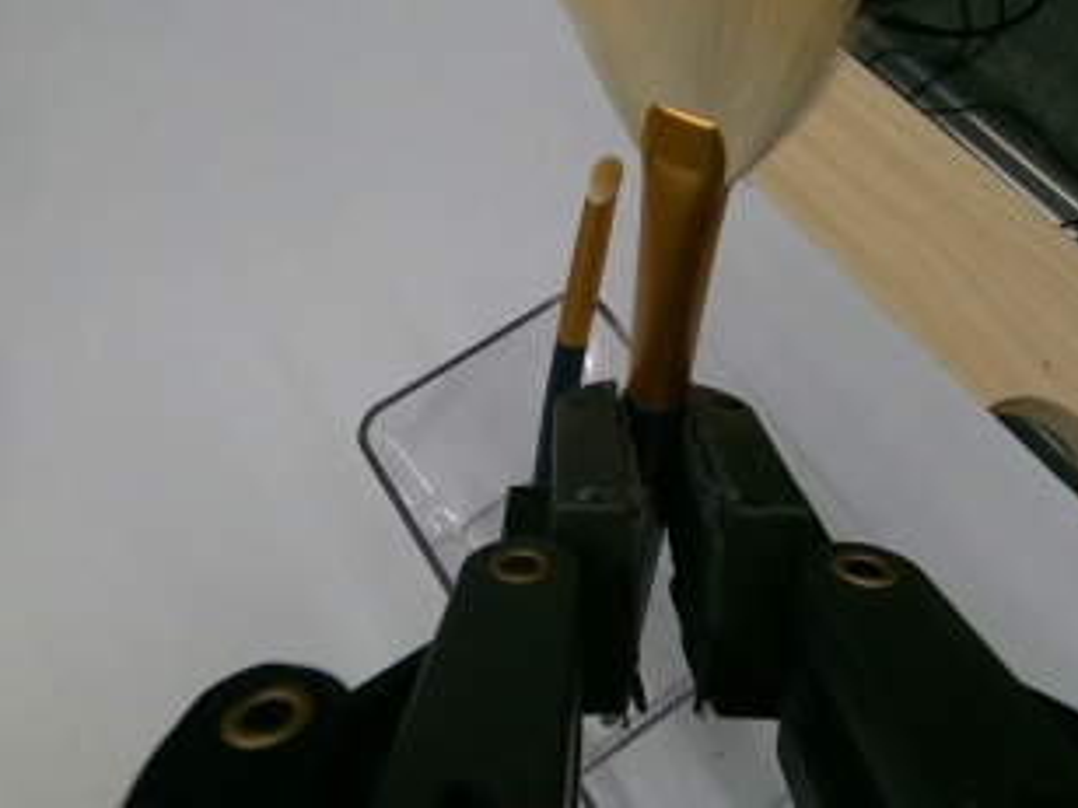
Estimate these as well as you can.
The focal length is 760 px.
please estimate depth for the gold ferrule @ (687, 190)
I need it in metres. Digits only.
0.081
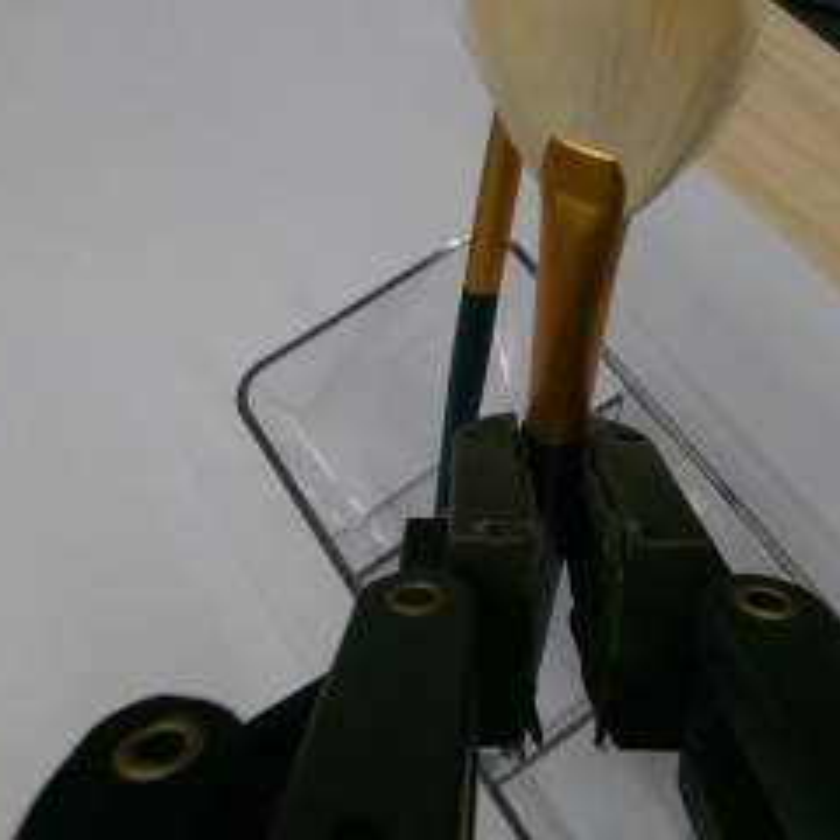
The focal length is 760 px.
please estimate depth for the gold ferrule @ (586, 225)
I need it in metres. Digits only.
0.081
